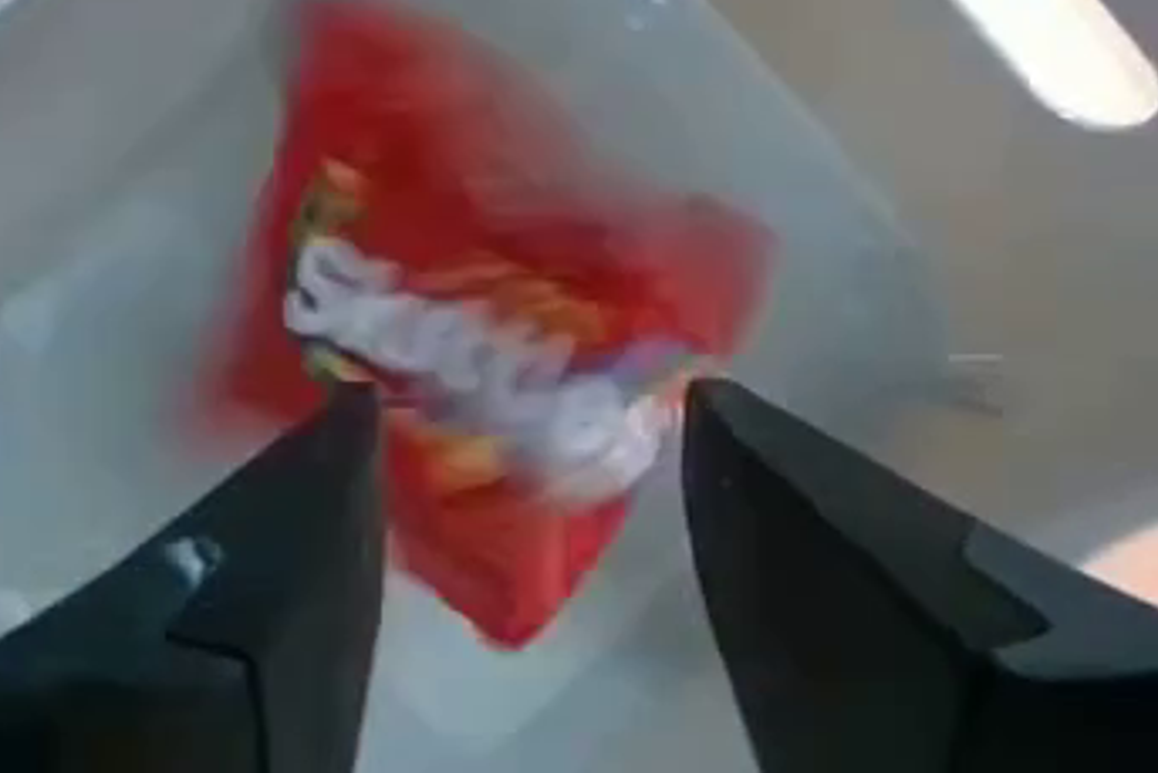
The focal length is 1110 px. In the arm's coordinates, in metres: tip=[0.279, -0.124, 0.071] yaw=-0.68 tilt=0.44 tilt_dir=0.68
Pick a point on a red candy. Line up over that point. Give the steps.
Red candy: pixel (464, 329)
Going straight down, the gripper lands at: (502, 409)
Offset right in the image ≈ -0.006 m
Offset up in the image ≈ 0.011 m
Image right, in the arm's axes = (cos(yaw), sin(yaw)) = (cos(-0.68), sin(-0.68)) = (0.778, -0.629)
Image up, in the arm's axes = (-sin(yaw), cos(yaw)) = (0.629, 0.778)
Move = offset right * image right + offset up * image up = -0.006 * (0.778, -0.629) + 0.011 * (0.629, 0.778) = (0.002, 0.012) m
Goal = tip + move = (0.279, -0.124) + (0.002, 0.012) = (0.281, -0.112) m
Distance to move = sqrt(0.002^2 + 0.012^2) = 0.012 m
Lined up before the move (within 0.02 m)? 0.012 < 0.02, so yes
